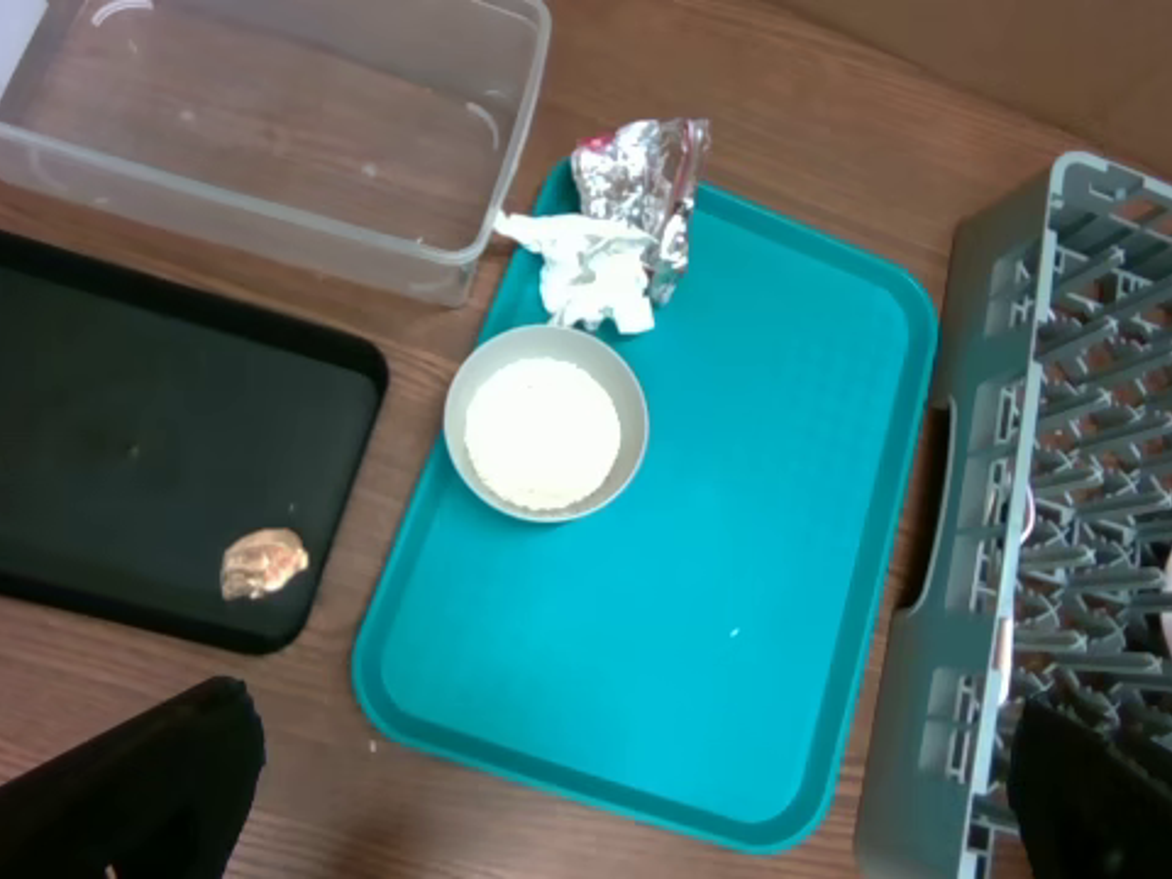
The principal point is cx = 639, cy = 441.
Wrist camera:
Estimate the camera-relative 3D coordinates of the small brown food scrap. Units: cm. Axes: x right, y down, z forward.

(-21.1, 6.7, 44.5)

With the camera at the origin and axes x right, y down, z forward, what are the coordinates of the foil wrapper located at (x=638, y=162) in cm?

(0.1, -18.7, 53.2)

